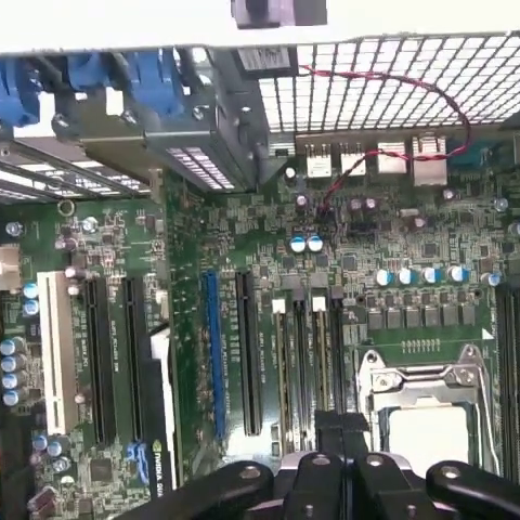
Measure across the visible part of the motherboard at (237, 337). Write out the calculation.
Actual span ≈ 27.0 cm
Edge pixels: (6, 356), (496, 316)
Span in pixels = √((496 - 6)² + (356 - 316)²) = 492 px
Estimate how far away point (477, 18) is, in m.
0.09
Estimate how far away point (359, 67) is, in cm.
13.2
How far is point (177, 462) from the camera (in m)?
0.17
